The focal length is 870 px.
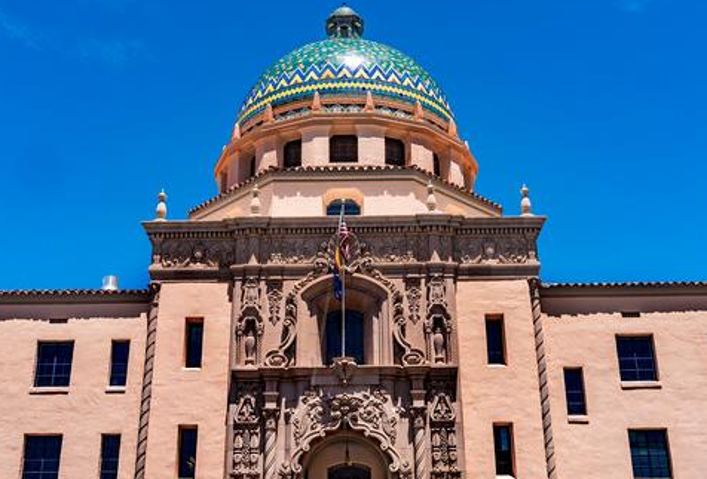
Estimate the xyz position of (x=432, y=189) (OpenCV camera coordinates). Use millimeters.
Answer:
(2695, -1714, 29636)

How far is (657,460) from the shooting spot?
26.1 m

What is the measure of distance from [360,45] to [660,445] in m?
20.8

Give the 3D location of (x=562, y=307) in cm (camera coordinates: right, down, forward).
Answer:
(672, 220, 2815)

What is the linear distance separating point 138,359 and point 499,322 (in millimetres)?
11445

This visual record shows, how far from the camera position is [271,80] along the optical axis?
3716 centimetres

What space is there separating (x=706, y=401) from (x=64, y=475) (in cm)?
1941

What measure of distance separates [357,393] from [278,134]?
40.8 feet

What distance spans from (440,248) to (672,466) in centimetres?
952

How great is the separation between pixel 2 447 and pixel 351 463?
1053 cm

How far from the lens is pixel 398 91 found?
36.1 meters

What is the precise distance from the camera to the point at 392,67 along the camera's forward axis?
36793mm

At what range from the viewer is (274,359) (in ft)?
86.9

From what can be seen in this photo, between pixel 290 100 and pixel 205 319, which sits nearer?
pixel 205 319

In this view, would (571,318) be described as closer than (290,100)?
Yes

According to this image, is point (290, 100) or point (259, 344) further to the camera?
point (290, 100)

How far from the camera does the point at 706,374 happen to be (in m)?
27.0

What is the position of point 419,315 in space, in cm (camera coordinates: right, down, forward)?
(206, 236, 2724)

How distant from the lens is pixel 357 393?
85.4ft

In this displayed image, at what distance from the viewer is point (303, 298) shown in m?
27.5

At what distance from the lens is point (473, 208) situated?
107 ft
